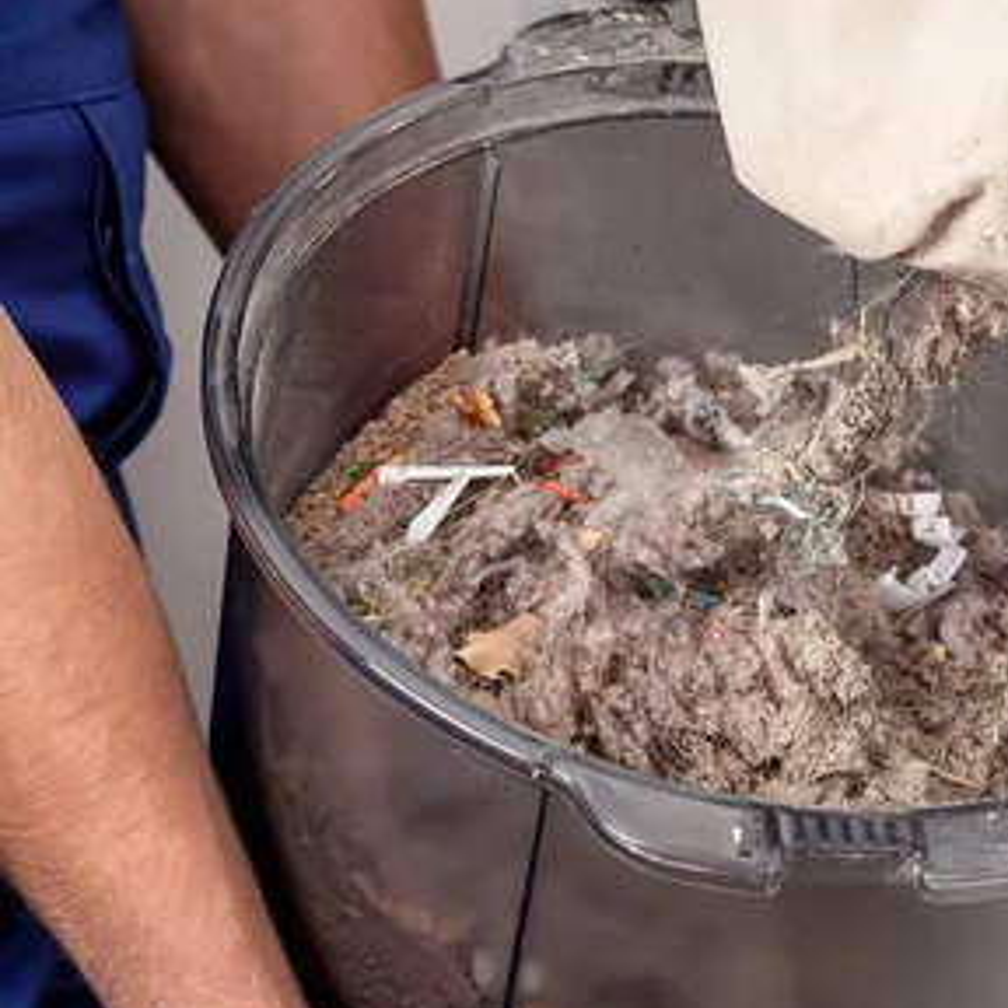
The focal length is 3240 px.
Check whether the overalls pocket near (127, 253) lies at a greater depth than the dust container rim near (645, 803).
Yep.

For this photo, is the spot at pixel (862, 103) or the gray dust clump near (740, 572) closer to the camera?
That would be the spot at pixel (862, 103).

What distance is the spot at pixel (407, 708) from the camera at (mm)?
Around 861 mm.

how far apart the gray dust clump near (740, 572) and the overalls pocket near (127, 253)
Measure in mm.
It's about 249 mm.

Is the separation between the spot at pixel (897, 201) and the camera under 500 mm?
Nope.

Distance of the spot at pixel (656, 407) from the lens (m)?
About 1.071 m from the camera.

